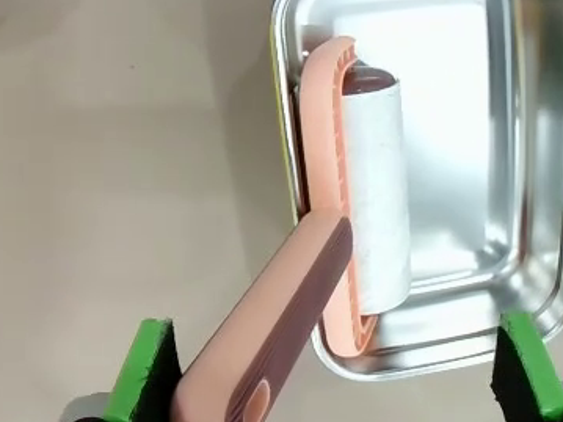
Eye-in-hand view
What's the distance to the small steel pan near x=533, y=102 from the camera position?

249 mm

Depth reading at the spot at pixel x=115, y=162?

268 mm

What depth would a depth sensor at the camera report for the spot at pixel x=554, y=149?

240 mm

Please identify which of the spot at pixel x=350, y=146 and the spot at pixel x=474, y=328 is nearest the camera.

The spot at pixel x=350, y=146

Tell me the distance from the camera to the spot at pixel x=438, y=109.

261 mm

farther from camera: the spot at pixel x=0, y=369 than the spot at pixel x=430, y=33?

Yep

